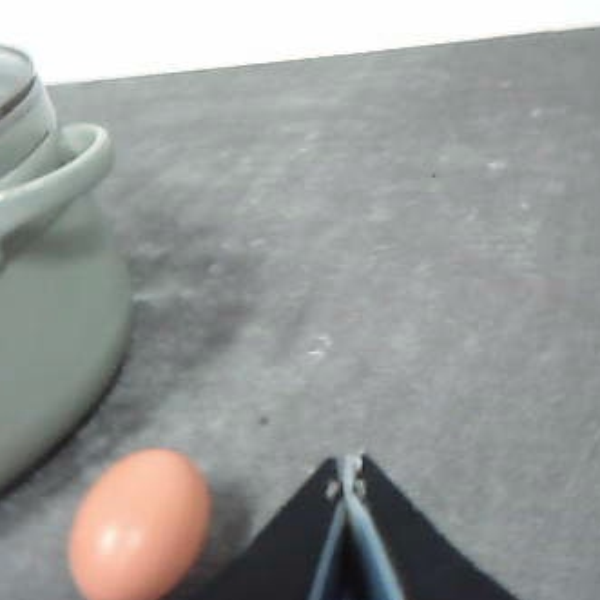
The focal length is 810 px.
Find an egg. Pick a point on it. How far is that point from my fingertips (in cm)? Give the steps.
Where the fingertips would meet: at (347, 477), depth ≈ 13.4 cm
Egg: at (138, 535), depth ≈ 26.4 cm
Ahead = object depth - fingertip depth = 26.4 - 13.4 = 13.0 cm
Right of the fingertips ≈ -6.7 cm
Down from the fingertips ≈ 4.4 cm
Straight-line distance = √(ahead² + right² + down²) = √(13.0² + (-6.7)² + 4.4²) = 15.3 cm
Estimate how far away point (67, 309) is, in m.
0.33
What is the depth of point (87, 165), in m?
0.30
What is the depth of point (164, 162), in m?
0.64
